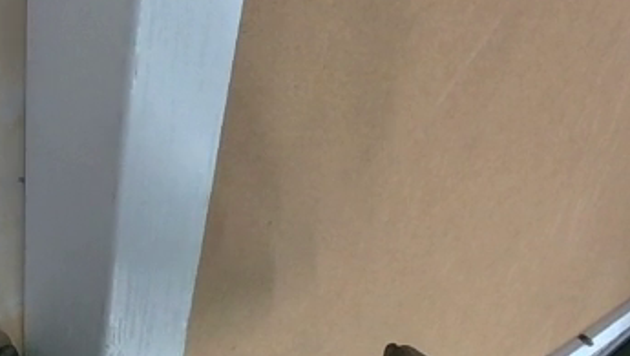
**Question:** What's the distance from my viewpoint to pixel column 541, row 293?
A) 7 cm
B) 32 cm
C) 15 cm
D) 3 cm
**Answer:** B

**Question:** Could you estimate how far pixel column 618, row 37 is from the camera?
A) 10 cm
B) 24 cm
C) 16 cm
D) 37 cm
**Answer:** B

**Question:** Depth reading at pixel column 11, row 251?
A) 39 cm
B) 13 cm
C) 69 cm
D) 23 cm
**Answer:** B

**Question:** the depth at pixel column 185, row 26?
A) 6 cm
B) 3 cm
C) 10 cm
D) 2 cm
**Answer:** C

